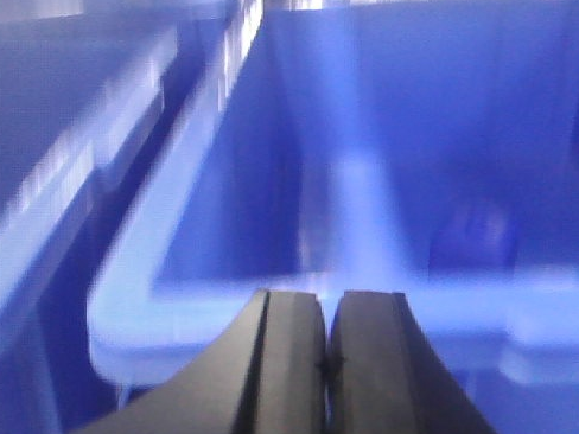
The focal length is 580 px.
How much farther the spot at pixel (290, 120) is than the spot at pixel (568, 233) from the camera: 0.128 m.
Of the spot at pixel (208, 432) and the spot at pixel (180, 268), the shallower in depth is the spot at pixel (208, 432).
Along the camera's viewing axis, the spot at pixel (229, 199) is 0.308 m out.
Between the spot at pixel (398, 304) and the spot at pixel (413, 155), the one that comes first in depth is the spot at pixel (398, 304).
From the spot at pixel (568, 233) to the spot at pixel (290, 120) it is 0.286 m.
